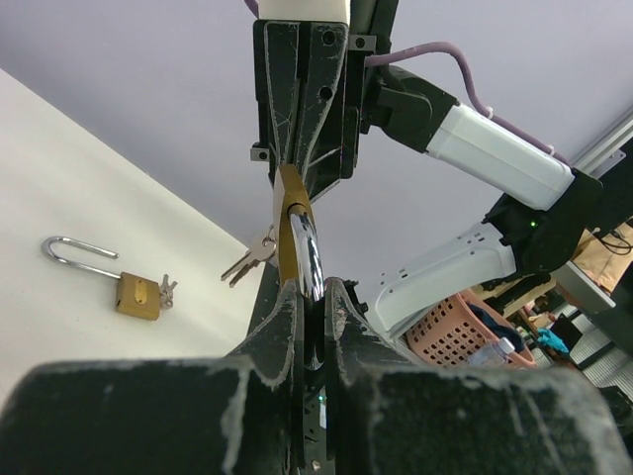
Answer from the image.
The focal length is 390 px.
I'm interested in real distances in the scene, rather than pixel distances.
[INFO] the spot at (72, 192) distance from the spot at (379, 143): 20.1 in.
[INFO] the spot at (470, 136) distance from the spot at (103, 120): 25.8 in.
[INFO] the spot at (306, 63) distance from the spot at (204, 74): 20.4 in.
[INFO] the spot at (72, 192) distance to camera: 20.1 in.
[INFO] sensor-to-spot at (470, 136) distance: 14.5 in.
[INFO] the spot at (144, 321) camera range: 17.2 in.
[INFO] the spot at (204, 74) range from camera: 26.8 in.
